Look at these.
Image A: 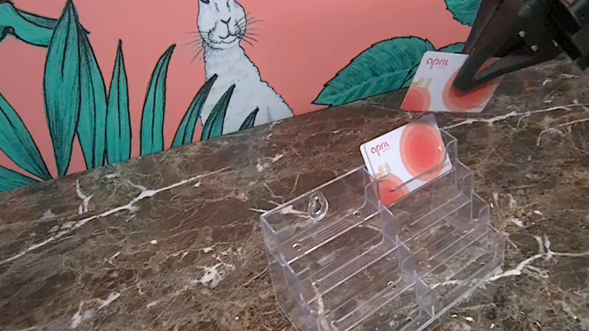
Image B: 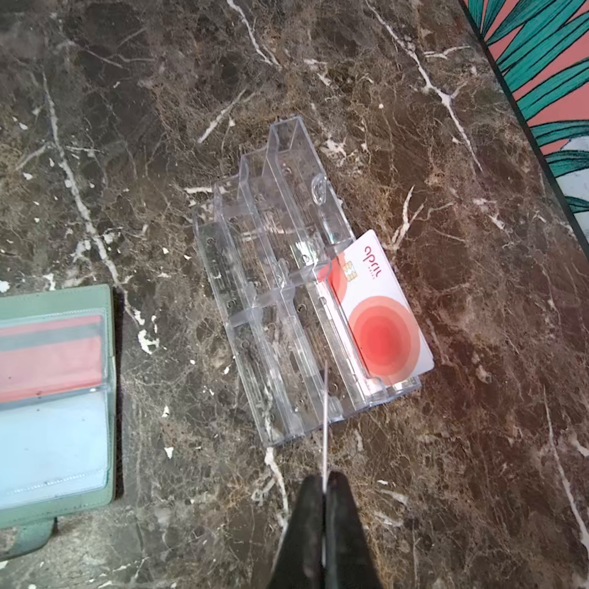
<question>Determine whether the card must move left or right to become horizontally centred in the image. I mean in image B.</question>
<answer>left</answer>
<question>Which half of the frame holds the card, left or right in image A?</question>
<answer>right</answer>
